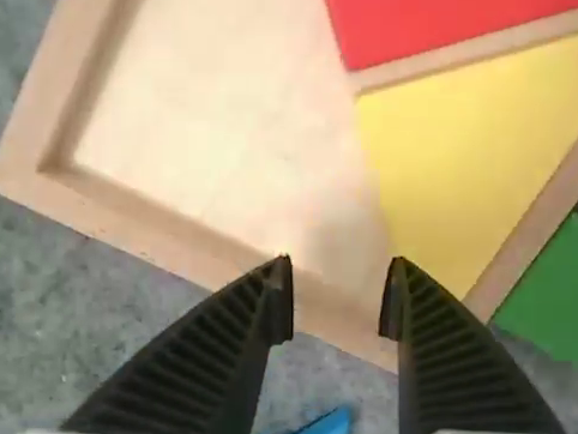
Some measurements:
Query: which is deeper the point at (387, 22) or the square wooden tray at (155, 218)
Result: square wooden tray at (155, 218)
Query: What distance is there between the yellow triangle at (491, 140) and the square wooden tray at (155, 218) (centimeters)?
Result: 8.3
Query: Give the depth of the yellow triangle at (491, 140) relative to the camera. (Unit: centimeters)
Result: 12.2
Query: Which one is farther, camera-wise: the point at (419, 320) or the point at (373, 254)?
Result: point at (373, 254)
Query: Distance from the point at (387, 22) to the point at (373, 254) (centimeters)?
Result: 5.8
